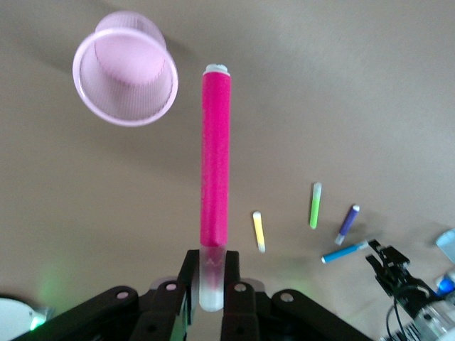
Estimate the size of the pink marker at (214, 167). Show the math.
Physical size: about 12.5 cm
Edge pixels: (213, 310), (216, 65)
Size in pixels = sqrt((216 - 213)^2 + (310 - 65)^2) = 245 px
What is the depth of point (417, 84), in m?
0.451
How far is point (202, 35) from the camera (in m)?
0.326
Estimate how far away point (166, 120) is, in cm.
38.3
